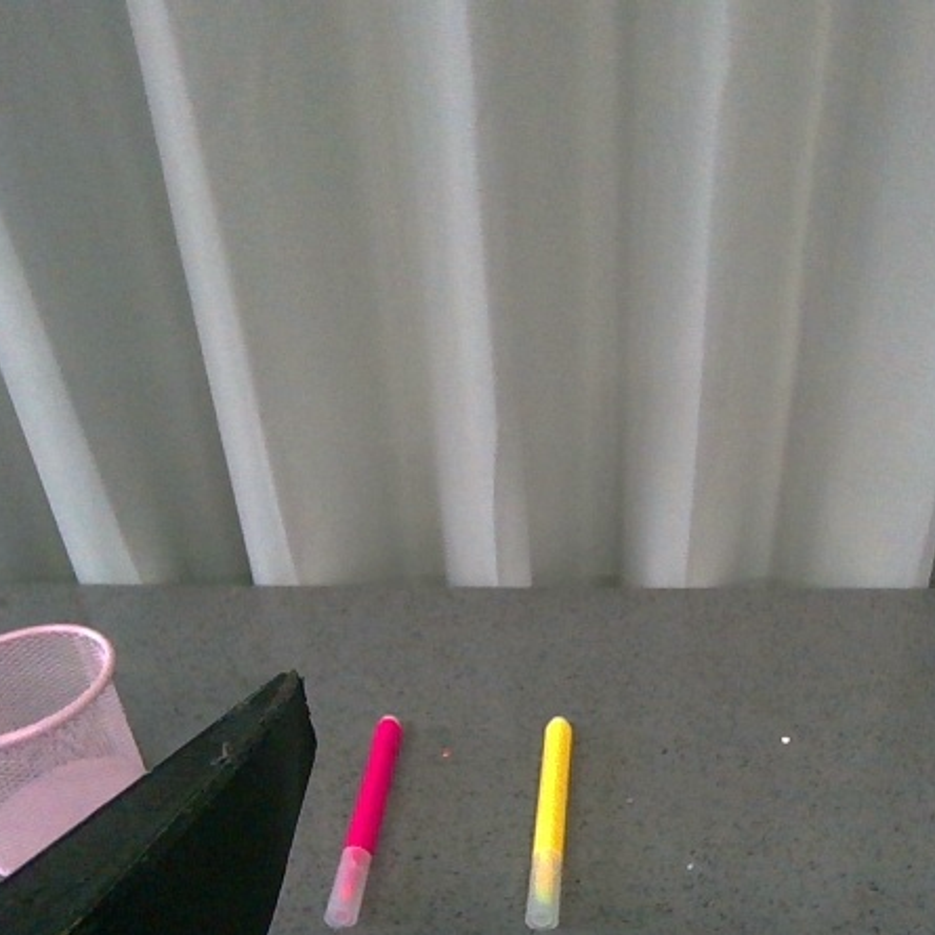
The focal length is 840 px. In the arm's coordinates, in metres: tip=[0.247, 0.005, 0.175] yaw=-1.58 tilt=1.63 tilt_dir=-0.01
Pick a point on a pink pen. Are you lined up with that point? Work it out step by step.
Pink pen: at (358, 845)
Spot straight below the gripper: below the image
Offset right in the image ≈ -0.127 m
Offset up in the image ≈ 0.223 m
Image right, in the arm's axes = (cos(yaw), sin(yaw)) = (cos(-1.58), sin(-1.58)) = (-0.009, -1.000)
Image up, in the arm's axes = (-sin(yaw), cos(yaw)) = (1.000, -0.009)
Move = offset right × image right + offset up × image up = -0.127 × (-0.009, -1.000) + 0.223 × (1.000, -0.009) = (0.224, 0.125) m
Goal = tip + move = (0.247, 0.005) + (0.224, 0.125) = (0.471, 0.130) m
Length of the move = √(0.224² + 0.125²) = 0.257 m
Lined up (within 0.02 m)? 0.257 ≥ 0.02, so no
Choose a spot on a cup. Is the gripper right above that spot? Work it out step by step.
Cup: at (74, 755)
Spot straight below the gripper: below the image
Offset right in the image ≈ -0.250 m
Offset up in the image ≈ 0.216 m
Image right, in the arm's axes = (cos(yaw), sin(yaw)) = (cos(-1.58), sin(-1.58)) = (-0.009, -1.000)
Image up, in the arm's axes = (-sin(yaw), cos(yaw)) = (1.000, -0.009)
Move = offset right × image right + offset up × image up = -0.250 × (-0.009, -1.000) + 0.216 × (1.000, -0.009) = (0.218, 0.248) m
Goal = tip + move = (0.247, 0.005) + (0.218, 0.248) = (0.465, 0.253) m
Length of the move = √(0.218² + 0.248²) = 0.330 m
Lined up (within 0.02 m)? 0.330 ≥ 0.02, so no
